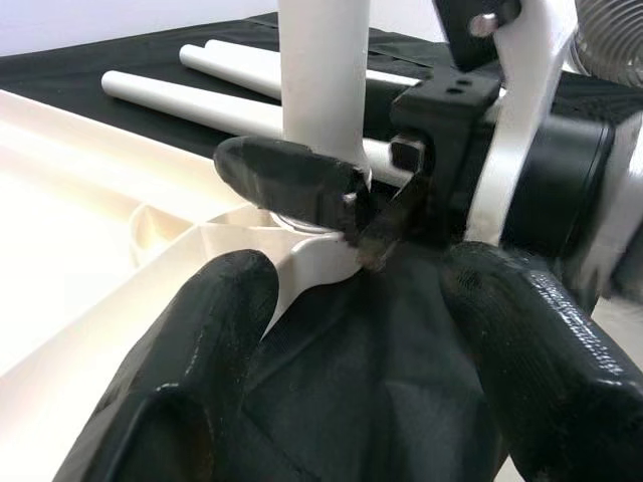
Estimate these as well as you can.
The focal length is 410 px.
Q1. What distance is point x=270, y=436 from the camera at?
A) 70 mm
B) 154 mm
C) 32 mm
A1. B)

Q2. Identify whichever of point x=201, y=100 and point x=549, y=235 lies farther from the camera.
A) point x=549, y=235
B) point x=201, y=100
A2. B)

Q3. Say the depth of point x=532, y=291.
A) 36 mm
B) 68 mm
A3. B)

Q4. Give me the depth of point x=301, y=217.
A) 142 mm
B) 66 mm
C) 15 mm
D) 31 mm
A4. A)

